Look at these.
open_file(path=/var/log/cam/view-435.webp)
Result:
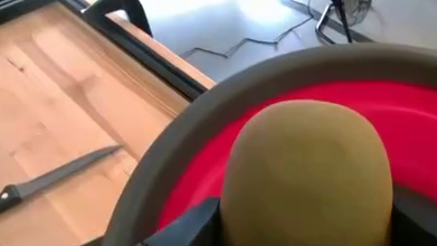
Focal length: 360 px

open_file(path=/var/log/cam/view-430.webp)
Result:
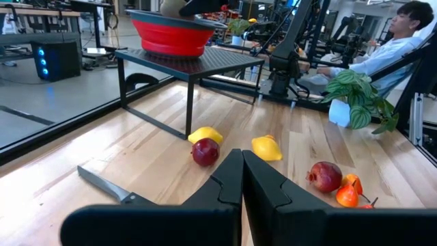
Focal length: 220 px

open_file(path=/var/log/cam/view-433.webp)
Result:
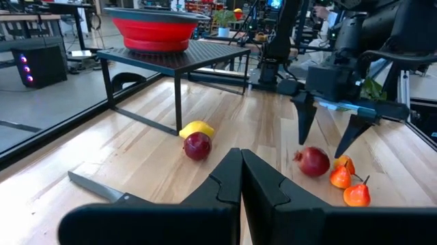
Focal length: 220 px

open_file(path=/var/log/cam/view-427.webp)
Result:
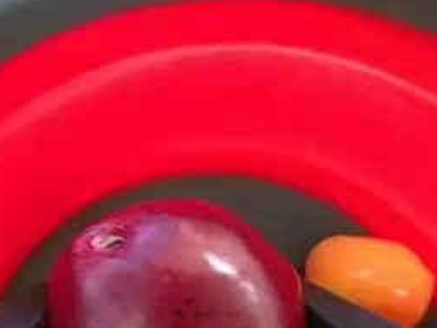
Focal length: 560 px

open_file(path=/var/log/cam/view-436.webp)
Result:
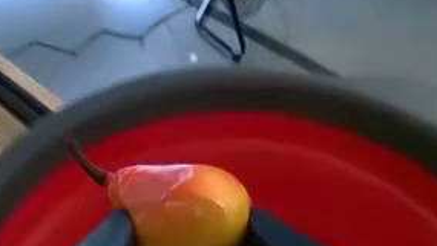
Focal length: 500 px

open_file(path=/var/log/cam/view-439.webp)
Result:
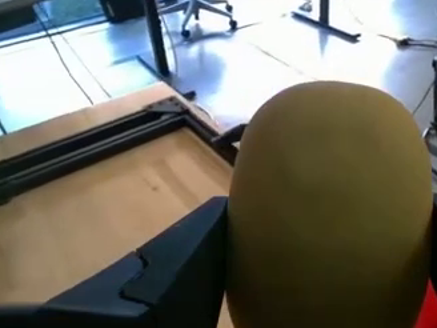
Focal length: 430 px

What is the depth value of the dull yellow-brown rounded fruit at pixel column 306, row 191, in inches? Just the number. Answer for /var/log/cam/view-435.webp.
3.3
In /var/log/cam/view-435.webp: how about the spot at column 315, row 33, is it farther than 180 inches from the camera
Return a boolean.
false
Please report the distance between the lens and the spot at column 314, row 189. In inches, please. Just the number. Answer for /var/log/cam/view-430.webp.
14.5
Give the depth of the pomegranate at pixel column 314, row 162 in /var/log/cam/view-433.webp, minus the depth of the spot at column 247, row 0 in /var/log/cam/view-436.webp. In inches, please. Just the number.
-58.7
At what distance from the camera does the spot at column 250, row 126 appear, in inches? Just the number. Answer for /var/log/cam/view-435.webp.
3.9
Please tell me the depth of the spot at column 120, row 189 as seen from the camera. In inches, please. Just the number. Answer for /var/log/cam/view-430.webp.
12.0
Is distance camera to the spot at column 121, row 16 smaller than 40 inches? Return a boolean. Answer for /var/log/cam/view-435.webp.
true
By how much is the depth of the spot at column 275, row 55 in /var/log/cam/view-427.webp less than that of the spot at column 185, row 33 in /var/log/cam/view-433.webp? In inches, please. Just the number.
12.5
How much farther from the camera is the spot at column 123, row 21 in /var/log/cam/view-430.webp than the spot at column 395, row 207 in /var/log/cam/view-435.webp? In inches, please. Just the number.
175.5
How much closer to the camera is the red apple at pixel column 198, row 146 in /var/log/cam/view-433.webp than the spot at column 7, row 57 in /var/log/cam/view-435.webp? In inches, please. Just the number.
7.0
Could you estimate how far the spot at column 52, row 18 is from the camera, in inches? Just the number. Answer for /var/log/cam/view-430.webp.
132.5
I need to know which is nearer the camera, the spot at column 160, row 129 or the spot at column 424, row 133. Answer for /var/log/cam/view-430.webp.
spot at column 160, row 129
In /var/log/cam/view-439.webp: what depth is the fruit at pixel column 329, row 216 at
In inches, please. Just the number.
3.3
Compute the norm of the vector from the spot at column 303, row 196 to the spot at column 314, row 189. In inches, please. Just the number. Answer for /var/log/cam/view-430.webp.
13.6
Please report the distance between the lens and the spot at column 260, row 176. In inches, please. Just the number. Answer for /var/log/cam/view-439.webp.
3.6
